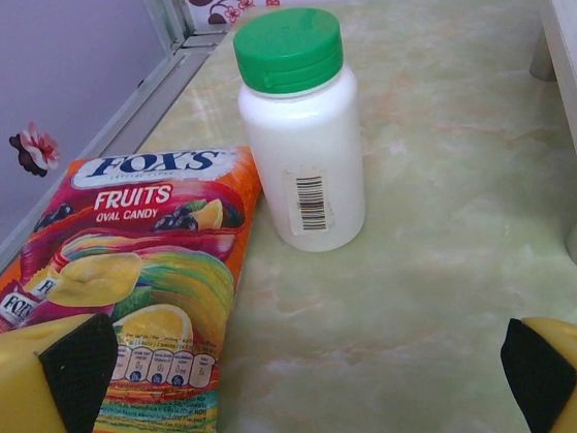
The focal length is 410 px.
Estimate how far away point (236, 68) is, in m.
0.36
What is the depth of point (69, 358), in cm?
7.8
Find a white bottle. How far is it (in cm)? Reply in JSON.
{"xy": [297, 94], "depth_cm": 14.5}
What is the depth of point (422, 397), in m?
0.15
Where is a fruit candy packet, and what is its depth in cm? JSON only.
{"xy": [138, 239], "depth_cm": 19.0}
